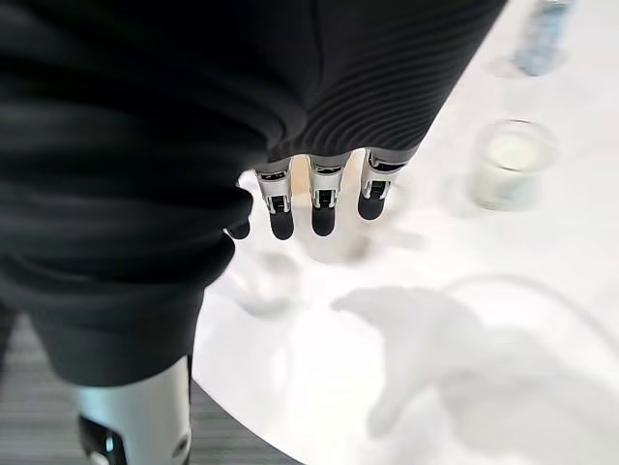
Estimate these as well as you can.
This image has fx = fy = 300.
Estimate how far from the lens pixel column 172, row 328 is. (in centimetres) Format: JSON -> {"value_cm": 6.2}
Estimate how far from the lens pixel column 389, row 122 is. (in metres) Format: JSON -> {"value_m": 0.088}
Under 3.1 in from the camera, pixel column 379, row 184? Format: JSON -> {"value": false}
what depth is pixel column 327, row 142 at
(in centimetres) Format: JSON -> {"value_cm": 9.3}
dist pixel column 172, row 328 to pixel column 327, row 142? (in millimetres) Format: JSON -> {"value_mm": 67}
